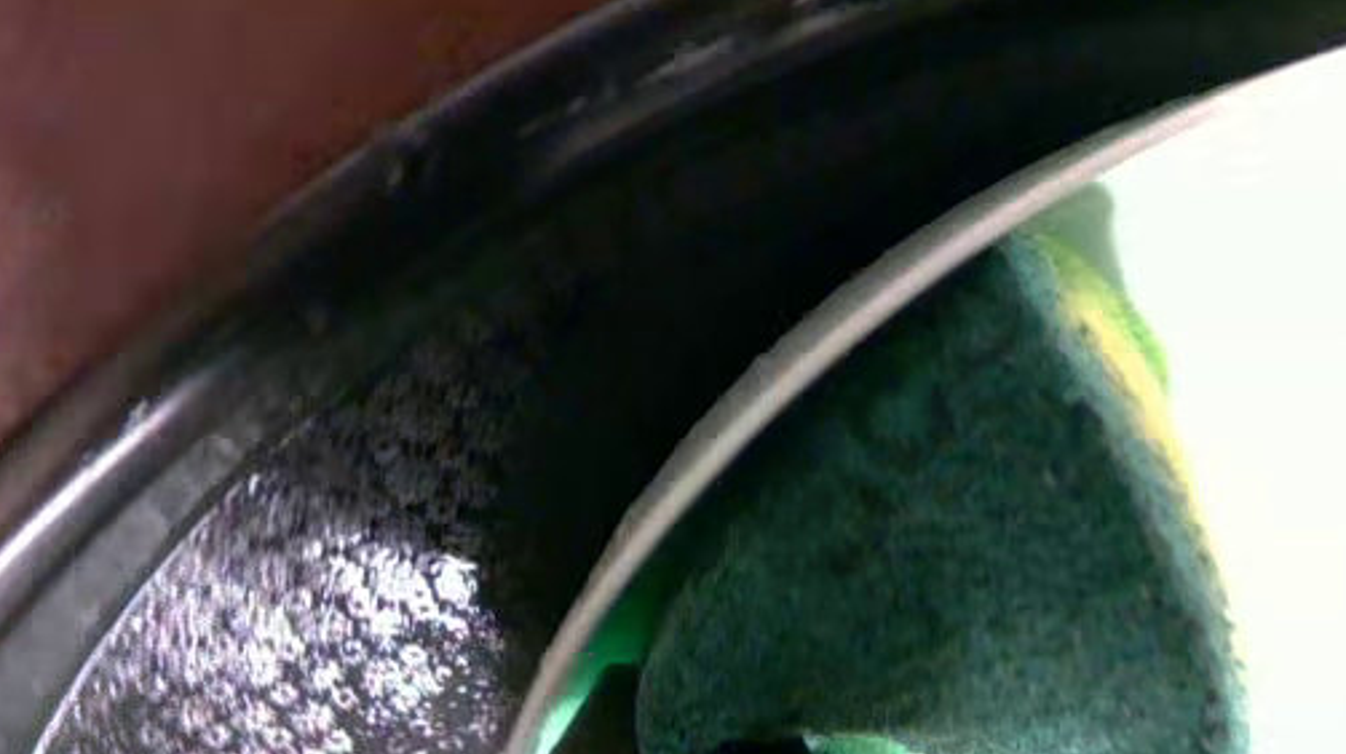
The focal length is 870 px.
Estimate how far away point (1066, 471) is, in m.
0.09
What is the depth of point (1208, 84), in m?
0.08
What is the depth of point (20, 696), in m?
0.09
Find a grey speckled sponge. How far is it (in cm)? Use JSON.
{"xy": [951, 597], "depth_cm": 9.1}
